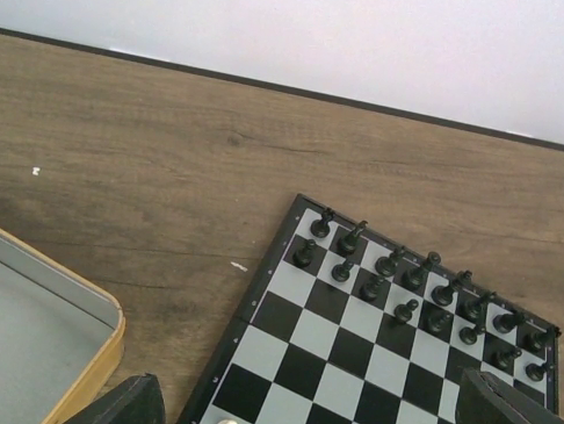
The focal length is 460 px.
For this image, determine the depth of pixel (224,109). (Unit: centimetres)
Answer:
48.9 cm, roughly.
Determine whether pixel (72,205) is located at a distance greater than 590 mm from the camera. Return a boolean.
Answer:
False
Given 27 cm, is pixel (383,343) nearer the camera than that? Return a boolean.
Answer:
False
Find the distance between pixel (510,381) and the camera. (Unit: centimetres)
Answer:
About 36.4 cm.
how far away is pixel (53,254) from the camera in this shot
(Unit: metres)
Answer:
I'd estimate 0.344 m.
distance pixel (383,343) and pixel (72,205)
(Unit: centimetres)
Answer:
~27.2 cm
